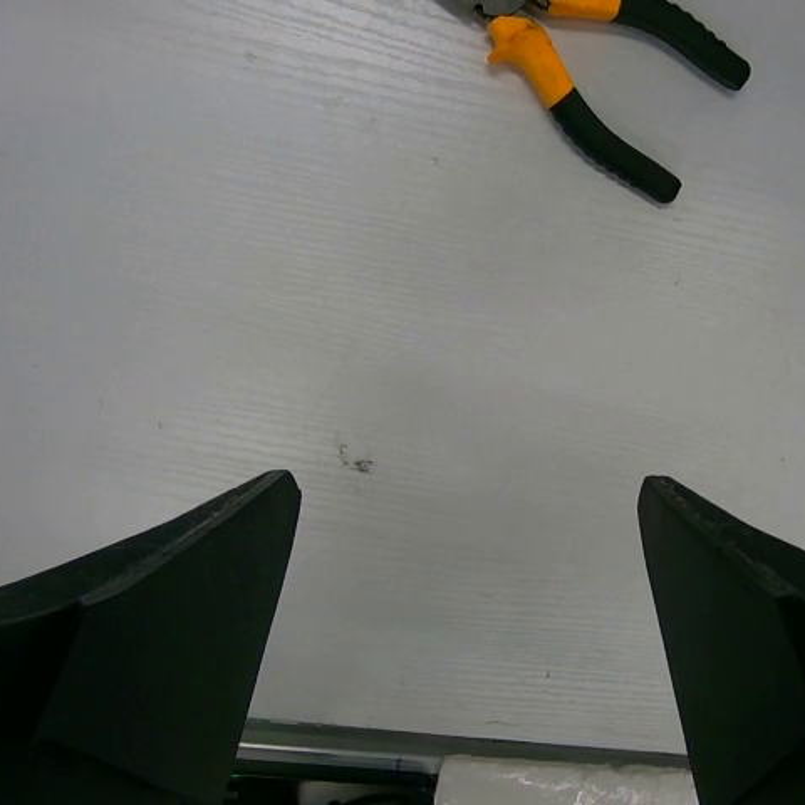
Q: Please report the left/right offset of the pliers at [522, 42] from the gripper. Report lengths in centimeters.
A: right 1.6 cm
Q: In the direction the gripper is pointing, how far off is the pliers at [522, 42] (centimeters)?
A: 17.2 cm
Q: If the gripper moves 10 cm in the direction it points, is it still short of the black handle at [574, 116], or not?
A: yes
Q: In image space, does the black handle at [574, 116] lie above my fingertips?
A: yes
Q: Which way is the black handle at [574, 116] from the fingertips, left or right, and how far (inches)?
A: right 1.4 in
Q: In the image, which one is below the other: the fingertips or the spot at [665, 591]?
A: the spot at [665, 591]
